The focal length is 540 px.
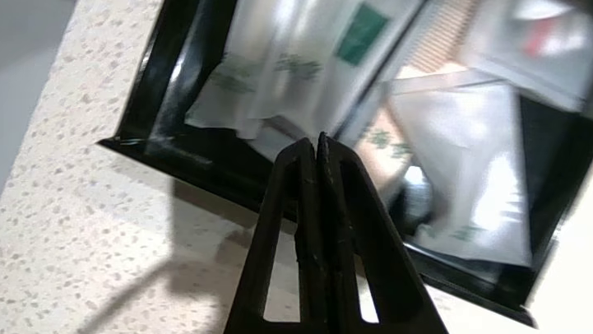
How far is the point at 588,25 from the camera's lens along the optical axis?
0.250 m

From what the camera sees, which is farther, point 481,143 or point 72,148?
point 72,148

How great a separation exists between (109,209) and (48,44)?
0.322 m

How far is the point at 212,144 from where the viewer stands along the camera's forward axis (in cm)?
27.9

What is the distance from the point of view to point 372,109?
26.8 centimetres

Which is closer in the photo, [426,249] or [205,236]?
[426,249]

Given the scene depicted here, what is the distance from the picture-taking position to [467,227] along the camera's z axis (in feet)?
0.802

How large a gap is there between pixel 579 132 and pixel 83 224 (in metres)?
0.259

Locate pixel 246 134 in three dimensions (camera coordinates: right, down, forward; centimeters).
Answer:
(-2.5, -1.6, 26.3)

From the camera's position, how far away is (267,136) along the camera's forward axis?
26.8 cm

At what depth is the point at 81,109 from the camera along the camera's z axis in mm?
295

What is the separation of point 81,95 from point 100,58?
0.023 metres

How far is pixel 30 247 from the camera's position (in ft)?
0.977

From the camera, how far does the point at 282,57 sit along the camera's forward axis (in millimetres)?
267

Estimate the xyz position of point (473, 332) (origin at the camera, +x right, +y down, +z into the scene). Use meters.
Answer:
(0.091, 0.086, 0.278)

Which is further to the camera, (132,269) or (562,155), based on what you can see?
(132,269)

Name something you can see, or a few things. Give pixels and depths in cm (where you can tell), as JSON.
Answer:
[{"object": "toiletries", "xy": [305, 37], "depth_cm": 26.7}, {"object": "green band", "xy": [362, 33]}]

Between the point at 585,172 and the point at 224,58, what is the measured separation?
17.3 cm
